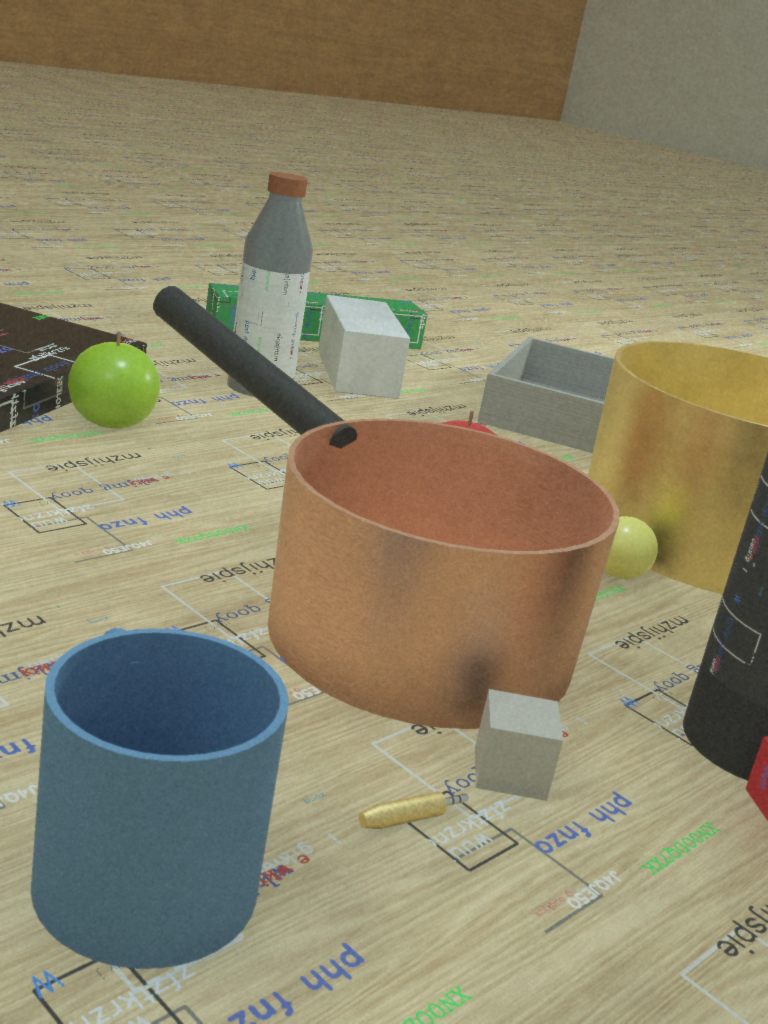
The breadth of the mug near 148,818 is about 7.8 centimeters.
From the viewpoint of this photo, the ball near 632,549 is 73.7 centimeters away.
The real-world distance between the mug near 148,818 and the pot near 410,592 is approximately 19.4 centimeters.
The camera sees the pot near 410,592 at a depth of 53.8 centimeters.
The mug near 148,818 sits 37.5 centimeters from the camera.
Measured end to end, the mug near 148,818 is approximately 11.6 centimeters.
